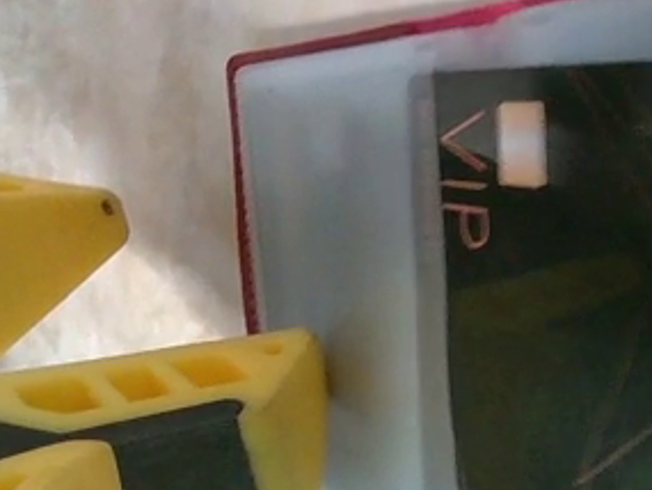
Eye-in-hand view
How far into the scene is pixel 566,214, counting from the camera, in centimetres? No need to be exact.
11
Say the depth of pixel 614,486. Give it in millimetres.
110
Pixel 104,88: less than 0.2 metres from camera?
No.
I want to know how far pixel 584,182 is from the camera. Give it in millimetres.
108
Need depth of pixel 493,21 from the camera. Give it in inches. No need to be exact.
5
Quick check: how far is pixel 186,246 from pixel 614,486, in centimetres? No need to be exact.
15
